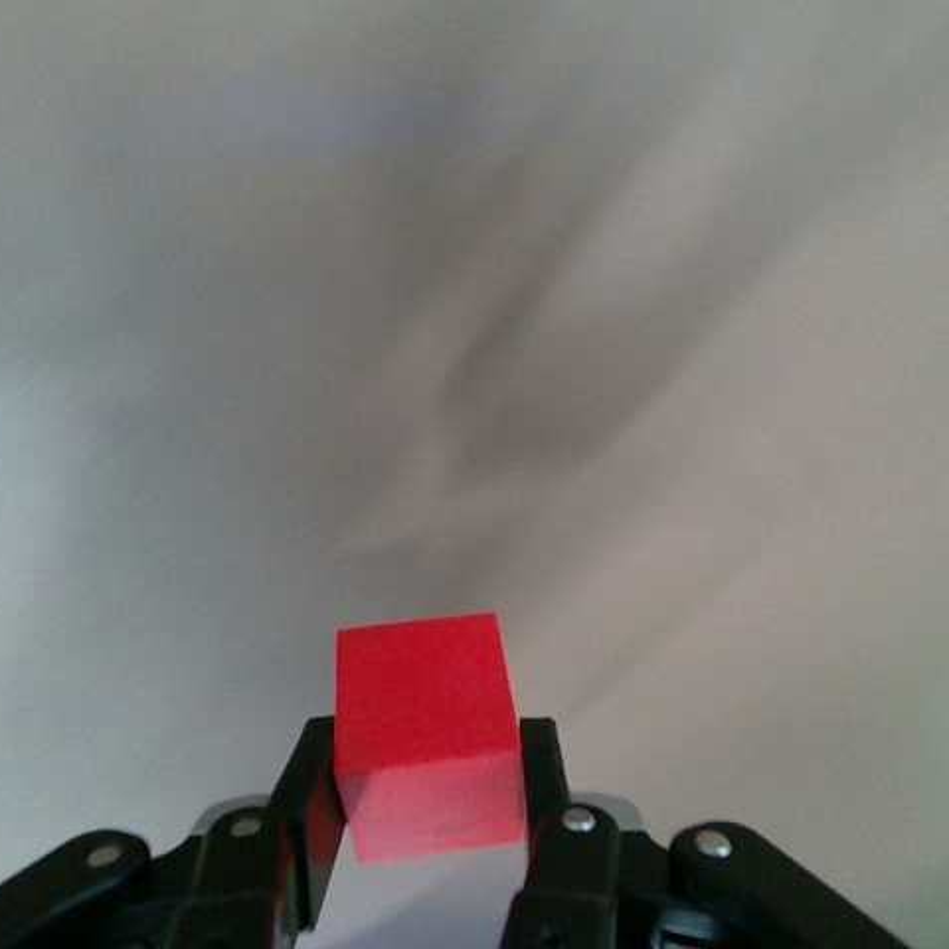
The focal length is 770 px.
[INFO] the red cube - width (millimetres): 35
